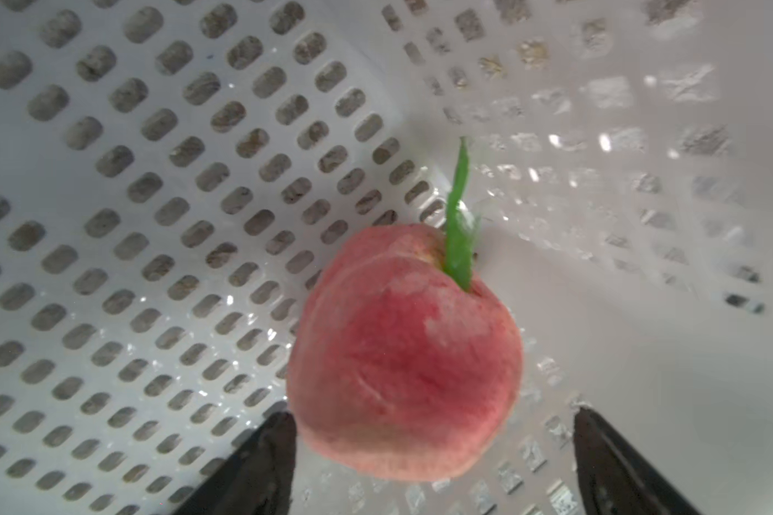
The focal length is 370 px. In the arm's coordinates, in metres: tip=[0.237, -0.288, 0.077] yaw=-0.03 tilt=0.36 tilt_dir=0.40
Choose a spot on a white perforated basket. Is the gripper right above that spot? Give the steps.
White perforated basket: at (204, 89)
Going straight down, the gripper lands at: (438, 434)
Gap right in the picture ≈ -0.051 m
Gap up in the picture ≈ 0.079 m
Picture right, in the arm's axes = (cos(yaw), sin(yaw)) = (cos(-0.03), sin(-0.03)) = (1.000, -0.030)
Picture up, in the arm's axes = (-sin(yaw), cos(yaw)) = (0.030, 1.000)
Move = gap right × picture right + gap up × picture up = -0.051 × (1.000, -0.030) + 0.079 × (0.030, 1.000) = (-0.049, 0.081) m
Target = tip + move = (0.237, -0.288) + (-0.049, 0.081) = (0.188, -0.207) m
Distance to move = √((-0.049)² + 0.081²) = 0.095 m
Lined up (within 0.02 m)? 0.095 ≥ 0.02, so no
